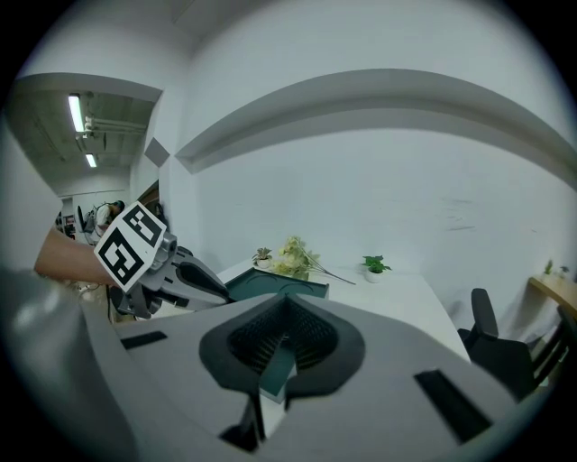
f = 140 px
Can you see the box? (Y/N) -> Y
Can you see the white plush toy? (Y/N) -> N
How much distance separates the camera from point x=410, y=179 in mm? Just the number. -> 376
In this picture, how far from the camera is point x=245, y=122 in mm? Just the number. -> 578
